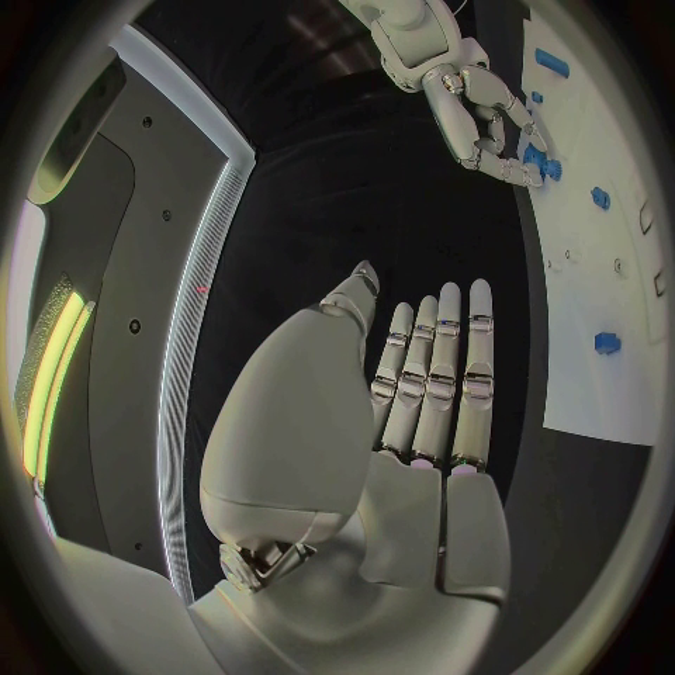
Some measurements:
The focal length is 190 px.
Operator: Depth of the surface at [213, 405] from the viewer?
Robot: 947 mm, roughly.
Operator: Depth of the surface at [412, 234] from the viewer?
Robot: 721 mm, roughly.
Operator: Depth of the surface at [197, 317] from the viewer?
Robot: 1107 mm, roughly.
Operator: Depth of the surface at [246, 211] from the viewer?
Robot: 1199 mm, roughly.
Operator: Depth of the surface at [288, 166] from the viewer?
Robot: 1130 mm, roughly.
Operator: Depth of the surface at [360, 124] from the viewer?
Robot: 986 mm, roughly.
